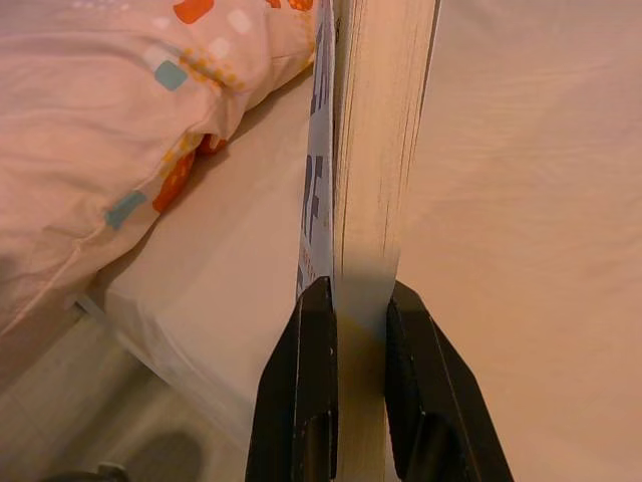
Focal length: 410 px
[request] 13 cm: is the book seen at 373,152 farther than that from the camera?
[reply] No.
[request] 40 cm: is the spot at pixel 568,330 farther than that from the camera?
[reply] No.
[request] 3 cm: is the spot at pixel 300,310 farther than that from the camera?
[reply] Yes.
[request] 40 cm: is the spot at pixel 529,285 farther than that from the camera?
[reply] No.
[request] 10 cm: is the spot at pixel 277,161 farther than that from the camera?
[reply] Yes.
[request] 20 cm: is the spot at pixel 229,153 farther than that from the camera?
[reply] Yes.
